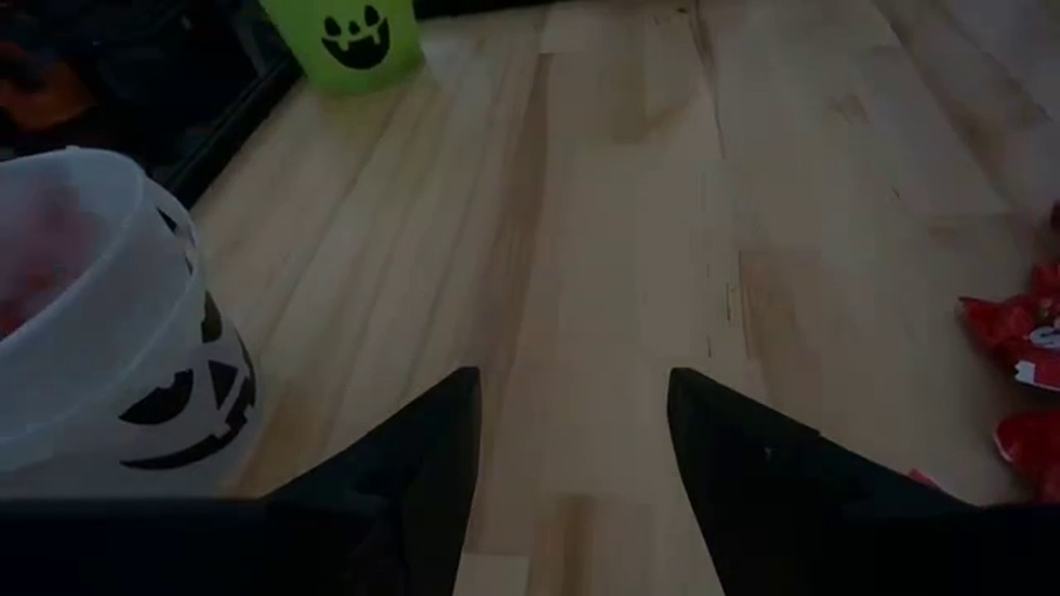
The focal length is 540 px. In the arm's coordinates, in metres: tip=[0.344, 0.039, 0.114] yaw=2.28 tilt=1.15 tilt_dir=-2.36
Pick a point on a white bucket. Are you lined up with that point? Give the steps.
White bucket: pixel (130, 406)
Spot straight below the gripper: (615, 584)
Offset right in the picture ≈ -0.164 m
Offset up in the picture ≈ 0.044 m
Picture right, in the arm's axes = (cos(yaw), sin(yaw)) = (cos(2.28), sin(2.28)) = (-0.651, 0.759)
Picture up, in the arm's axes = (-sin(yaw), cos(yaw)) = (-0.759, -0.651)
Move = offset right × picture right + offset up × picture up = -0.164 × (-0.651, 0.759) + 0.044 × (-0.759, -0.651) = (0.073, -0.153) m
Goal = tip + move = (0.344, 0.039) + (0.073, -0.153) = (0.417, -0.114) m
Length of the move = √(0.073² + (-0.153)²) = 0.170 m
Lined up (within 0.02 m)? 0.170 ≥ 0.02, so no
